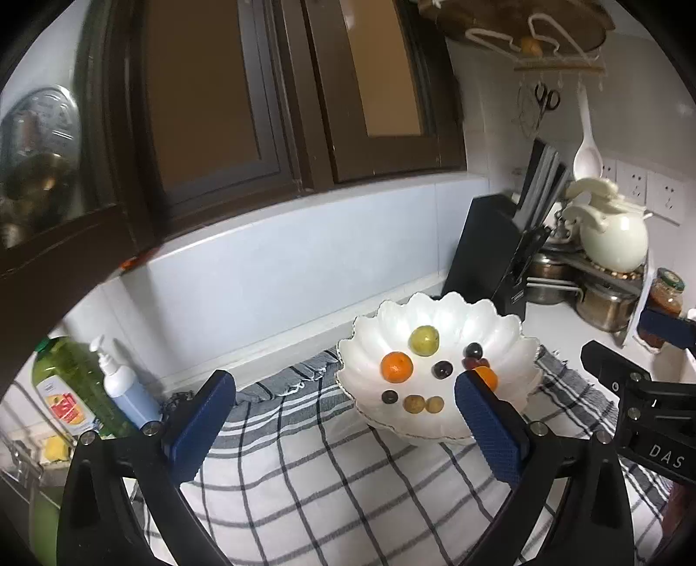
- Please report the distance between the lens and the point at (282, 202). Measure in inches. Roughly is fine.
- 16 in.
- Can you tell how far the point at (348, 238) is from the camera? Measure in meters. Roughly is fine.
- 0.43 m.
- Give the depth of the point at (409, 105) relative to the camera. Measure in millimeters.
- 463 mm.
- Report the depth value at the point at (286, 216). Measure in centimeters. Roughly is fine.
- 37 cm.
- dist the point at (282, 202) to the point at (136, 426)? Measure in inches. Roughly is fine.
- 18 in.
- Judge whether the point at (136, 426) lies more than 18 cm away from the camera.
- Yes.
